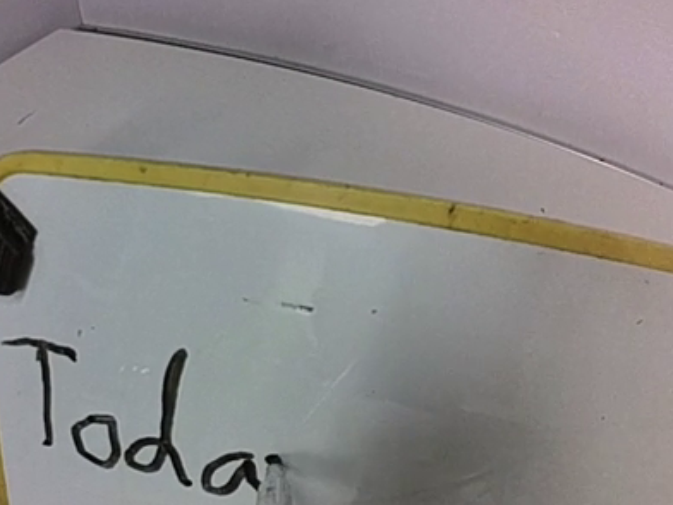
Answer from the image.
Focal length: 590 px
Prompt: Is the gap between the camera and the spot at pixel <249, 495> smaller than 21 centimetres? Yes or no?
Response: Yes

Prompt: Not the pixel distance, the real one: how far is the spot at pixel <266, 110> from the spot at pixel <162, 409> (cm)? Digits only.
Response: 43.4

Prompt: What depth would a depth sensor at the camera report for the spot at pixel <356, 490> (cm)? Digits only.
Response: 13.8

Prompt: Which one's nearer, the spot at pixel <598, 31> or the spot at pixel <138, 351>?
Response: spot at pixel <138, 351>

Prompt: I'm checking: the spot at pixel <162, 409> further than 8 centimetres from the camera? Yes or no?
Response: Yes

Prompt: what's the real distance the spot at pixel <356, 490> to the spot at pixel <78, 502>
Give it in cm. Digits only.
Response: 8.6

